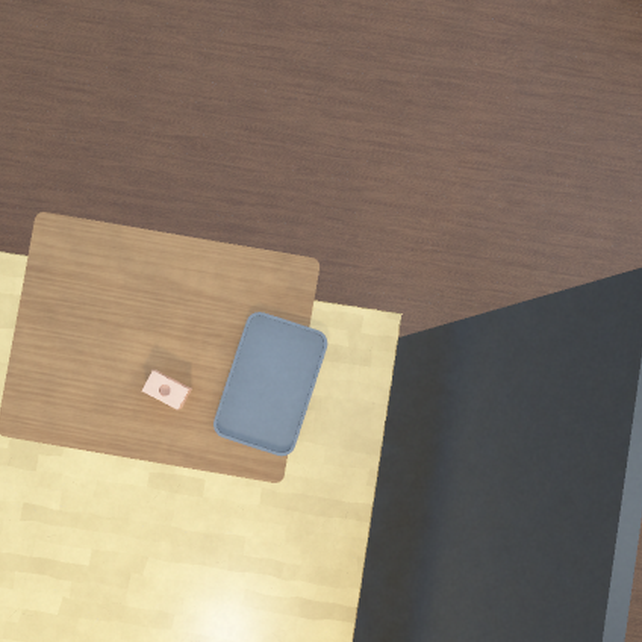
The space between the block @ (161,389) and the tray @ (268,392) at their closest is 2.2 inches.
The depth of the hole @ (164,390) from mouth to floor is 0.5 inches.
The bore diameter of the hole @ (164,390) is 0.8 inches.
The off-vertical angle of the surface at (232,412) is 90°.
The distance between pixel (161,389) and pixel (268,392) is 7.5 inches.
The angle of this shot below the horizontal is 83°.
